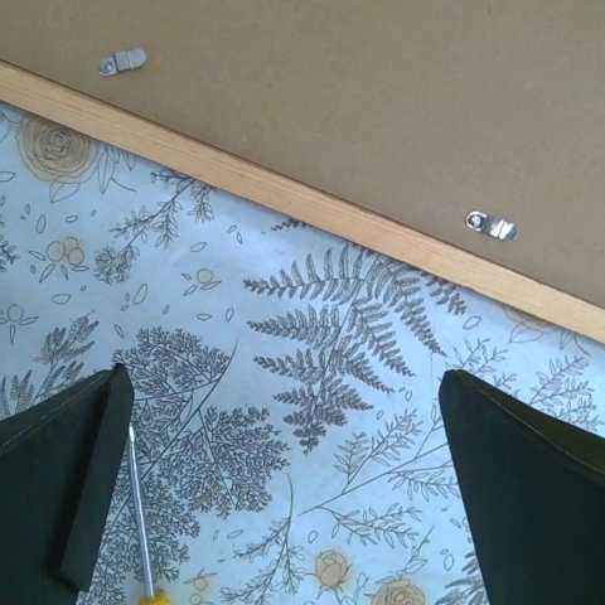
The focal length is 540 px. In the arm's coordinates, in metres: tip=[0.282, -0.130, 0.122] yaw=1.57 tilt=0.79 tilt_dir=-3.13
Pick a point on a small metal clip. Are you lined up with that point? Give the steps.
Small metal clip: at (489, 226)
Spot straight below the gripper: (293, 328)
Offset right in the image ≈ 0.089 m
Offset up in the image ≈ 0.047 m
Image right, in the arm's axes = (cos(yaw), sin(yaw)) = (cos(1.57), sin(1.57)) = (0.001, 1.000)
Image up, in the arm's axes = (-sin(yaw), cos(yaw)) = (-1.000, 0.001)
Move = offset right · image right + offset up · image up = 0.089 · (0.001, 1.000) + 0.047 · (-1.000, 0.001) = (-0.047, 0.089) m
Goal = tip + move = (0.282, -0.130) + (-0.047, 0.089) = (0.235, -0.041) m
Length of the move = √((-0.047)² + 0.089²) = 0.101 m
Lined up (within 0.02 m)? 0.101 ≥ 0.02, so no
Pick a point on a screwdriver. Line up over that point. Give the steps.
Screwdriver: at (144, 561)
Spot straight below the gripper: (293, 328)
Offset right in the image ≈ -0.075 m
Offset up in the image ≈ -0.118 m
Image right, in the arm's axes = (cos(yaw), sin(yaw)) = (cos(1.57), sin(1.57)) = (0.001, 1.000)
Image up, in the arm's axes = (-sin(yaw), cos(yaw)) = (-1.000, 0.001)
Move = offset right · image right + offset up · image up = -0.075 · (0.001, 1.000) + (-0.118) · (-1.000, 0.001) = (0.118, -0.075) m
Goal = tip + move = (0.282, -0.130) + (0.118, -0.075) = (0.400, -0.205) m
Length of the move = √(0.118² + (-0.075)²) = 0.140 m
Lined up already (within 0.02 m)? 0.140 ≥ 0.02, so no
